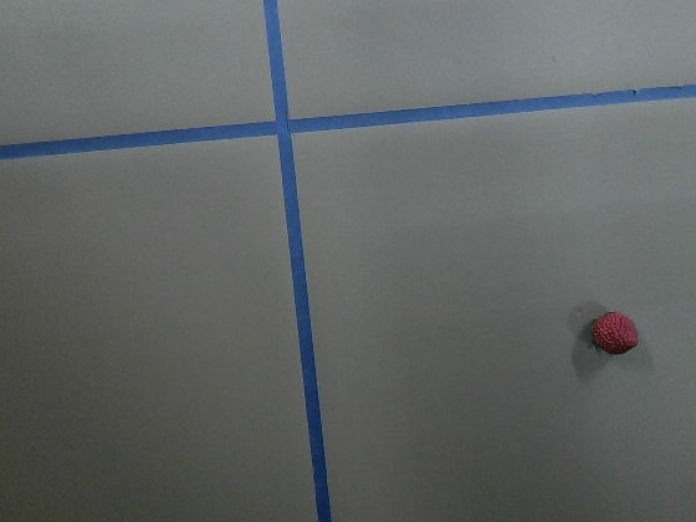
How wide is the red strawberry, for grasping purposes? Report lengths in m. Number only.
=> 0.028
